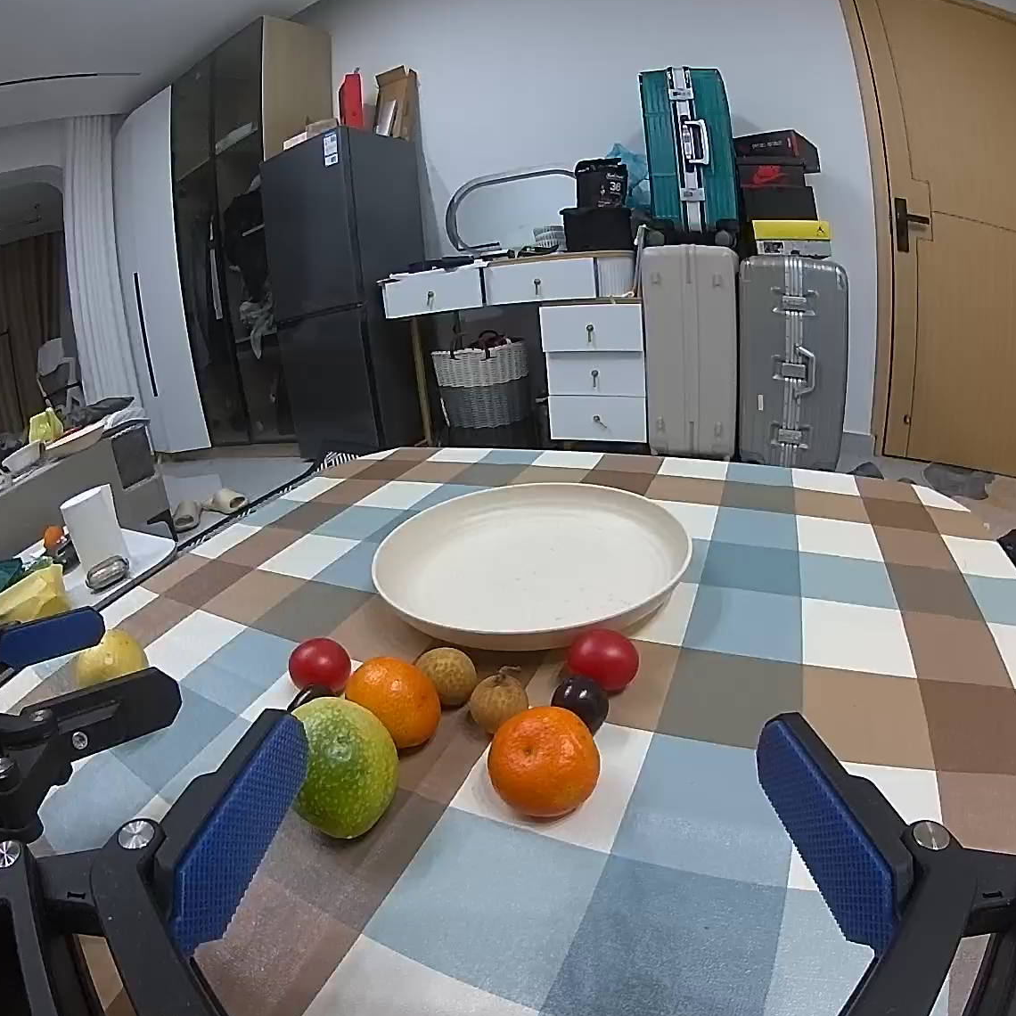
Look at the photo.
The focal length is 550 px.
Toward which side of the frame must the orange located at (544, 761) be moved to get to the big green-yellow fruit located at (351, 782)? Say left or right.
left
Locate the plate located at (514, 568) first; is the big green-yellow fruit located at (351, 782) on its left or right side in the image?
left
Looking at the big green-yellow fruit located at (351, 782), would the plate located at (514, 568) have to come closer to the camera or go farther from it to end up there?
closer
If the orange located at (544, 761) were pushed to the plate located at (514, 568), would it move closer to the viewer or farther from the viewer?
farther
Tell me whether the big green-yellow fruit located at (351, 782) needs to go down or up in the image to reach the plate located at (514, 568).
up
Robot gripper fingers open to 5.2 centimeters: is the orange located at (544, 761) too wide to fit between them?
no
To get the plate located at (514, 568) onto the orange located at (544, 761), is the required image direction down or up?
down
